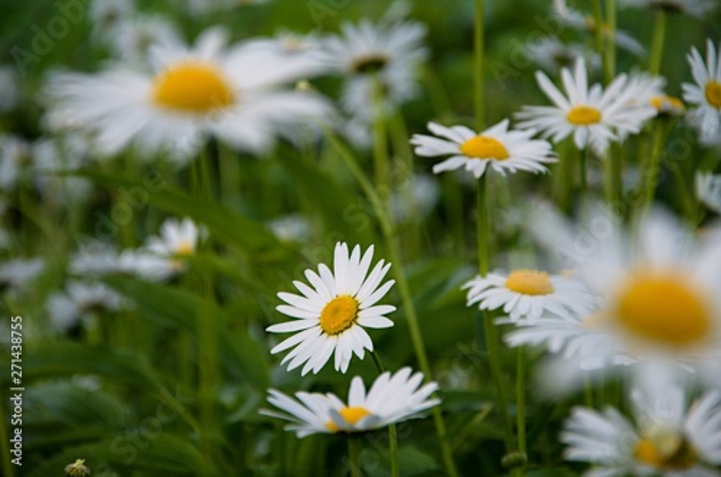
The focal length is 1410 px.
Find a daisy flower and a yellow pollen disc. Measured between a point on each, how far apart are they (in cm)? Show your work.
Daisy flower: at (186, 98), depth ≈ 29.9 cm
Yellow pollen disc: at (664, 310), depth ≈ 23.1 cm
Gap in the image plane ≈ 9.6 cm
Depth gap = 29.9 - 23.1 = 6.8 cm
Straight-line distance = √(gap in the image plane² + depth gap²) = √(9.6² + 6.8²) = 11.8 cm
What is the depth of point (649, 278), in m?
0.240
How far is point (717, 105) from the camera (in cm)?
29.3
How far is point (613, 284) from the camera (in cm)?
23.9
